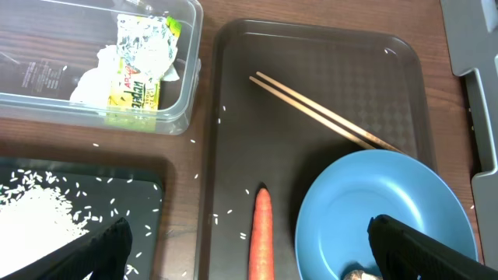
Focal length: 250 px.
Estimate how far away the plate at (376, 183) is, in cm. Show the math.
Physical span: about 18.4 cm
Edges: (297, 224), (457, 199)
Apparent span = sqrt((457 - 297)^2 + (224 - 199)^2) = 162 px
Distance from the camera = focal length * physical span / apparent span = 250 * 18.4 / 162 = 28.4 cm
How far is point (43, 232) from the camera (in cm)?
26.8
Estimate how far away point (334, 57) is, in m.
0.366
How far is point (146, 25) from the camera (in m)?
0.260
